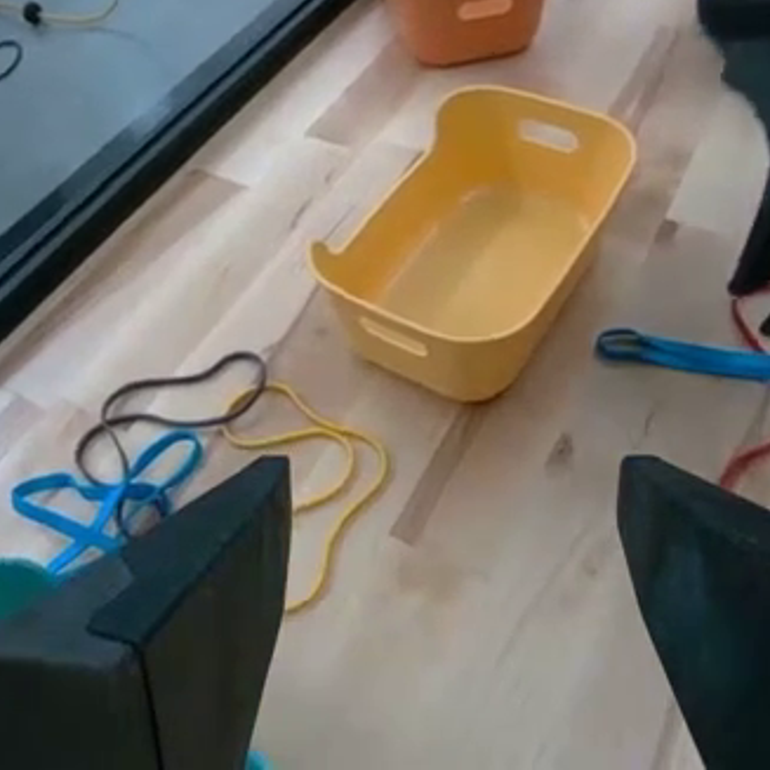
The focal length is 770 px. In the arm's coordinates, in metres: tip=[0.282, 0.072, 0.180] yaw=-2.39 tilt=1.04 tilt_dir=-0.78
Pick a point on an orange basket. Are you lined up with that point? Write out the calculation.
Orange basket: at (441, 3)
Spot straight below the gripper: (457, 768)
Gap right in the image ≈ 0.014 m, after correcting for the viewing angle (in raw pixels, the point is left of the landing spot)
Gap up in the image ≈ 0.400 m
Image right, in the arm's axes = (cos(yaw), sin(yaw)) = (cos(-2.39), sin(-2.39)) = (-0.731, -0.683)
Image up, in the arm's axes = (-sin(yaw), cos(yaw)) = (0.683, -0.731)
Move = gap right × image right + gap up × image up = 0.014 × (-0.731, -0.683) + 0.400 × (0.683, -0.731) = (0.263, -0.302) m
Goal = tip + move = (0.282, 0.072) + (0.263, -0.302) = (0.545, -0.230) m
Length of the move = √(0.263² + (-0.302)²) = 0.400 m
Lined up (within 0.02 m)? 0.400 ≥ 0.02, so no
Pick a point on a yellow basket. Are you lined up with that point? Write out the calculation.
Yellow basket: at (453, 276)
Spot straight below the gripper: (457, 768)
Gap right in the image ≈ 0.011 m
Gap up in the image ≈ 0.220 m
Image right, in the arm's axes = (cos(yaw), sin(yaw)) = (cos(-2.39), sin(-2.39)) = (-0.731, -0.683)
Image up, in the arm's axes = (-sin(yaw), cos(yaw)) = (0.683, -0.731)
Move = gap right × image right + gap up × image up = 0.011 × (-0.731, -0.683) + 0.220 × (0.683, -0.731) = (0.142, -0.168) m
Goal = tip + move = (0.282, 0.072) + (0.142, -0.168) = (0.424, -0.096) m
Length of the move = √(0.142² + (-0.168)²) = 0.220 m
Lined up (within 0.02 m)? 0.220 ≥ 0.02, so no
